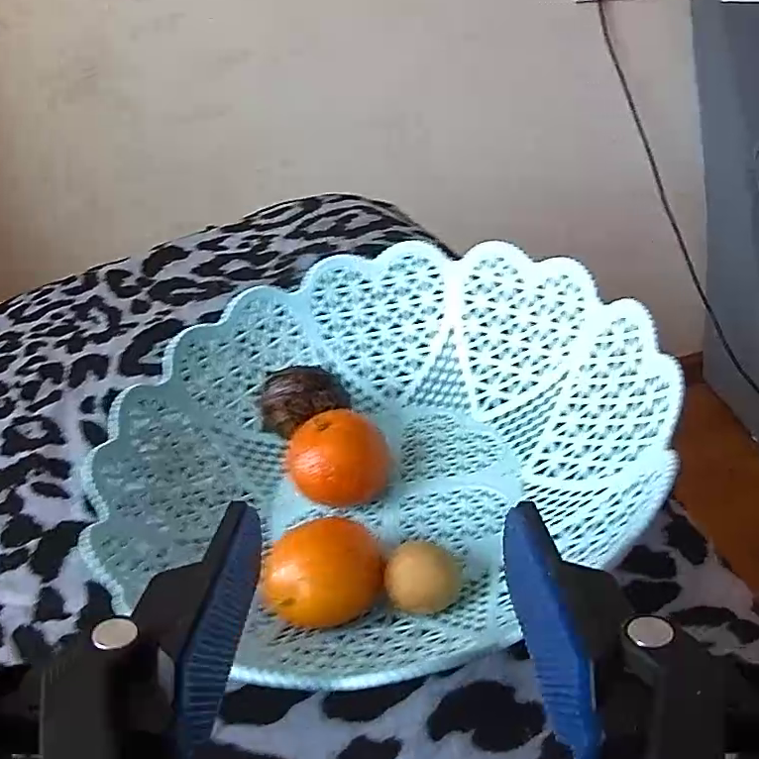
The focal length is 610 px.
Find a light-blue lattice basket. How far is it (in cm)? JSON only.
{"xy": [483, 331], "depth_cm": 28.1}
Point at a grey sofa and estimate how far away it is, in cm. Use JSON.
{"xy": [750, 133], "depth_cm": 90.4}
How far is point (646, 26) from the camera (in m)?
0.930
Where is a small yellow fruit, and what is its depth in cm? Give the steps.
Location: (423, 578)
Opposite edges: (383, 577), (463, 577)
Span in pixels = 463 − 383 = 80 px
Physical span ≈ 2.5 cm
Depth = focal length × physical span ÷ span in pixels = 610 × 2.5 ÷ 80 = 19.1 cm
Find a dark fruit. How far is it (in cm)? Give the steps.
Location: (300, 398)
Opposite edges: (261, 416), (337, 377)
Span in pixels = √((337 − 261)² + (416 − 377)²) = 85 px
Physical span ≈ 3.6 cm
Depth = focal length × physical span ÷ span in pixels = 610 × 3.6 ÷ 85 = 25.8 cm
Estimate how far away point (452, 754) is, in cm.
15.0
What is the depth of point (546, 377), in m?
0.253
